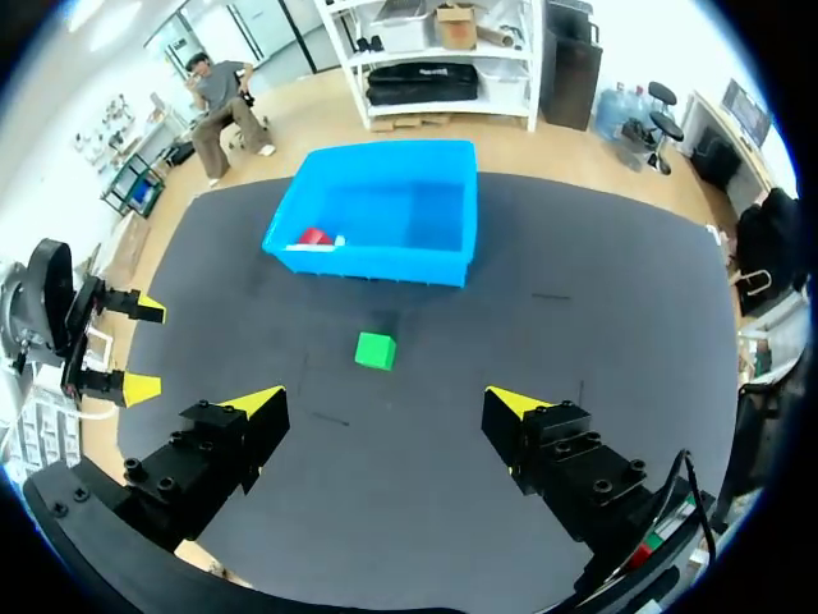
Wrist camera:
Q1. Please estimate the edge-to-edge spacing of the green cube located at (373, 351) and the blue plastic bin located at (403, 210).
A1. roughly 61 millimeters

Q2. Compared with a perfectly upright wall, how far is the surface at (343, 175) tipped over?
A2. roughly 6 deg

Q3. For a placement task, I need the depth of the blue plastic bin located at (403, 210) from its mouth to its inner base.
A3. roughly 69 millimeters

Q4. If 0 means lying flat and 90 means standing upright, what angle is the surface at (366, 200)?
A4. roughly 2 deg

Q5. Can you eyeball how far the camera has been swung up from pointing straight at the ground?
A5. roughly 22 deg

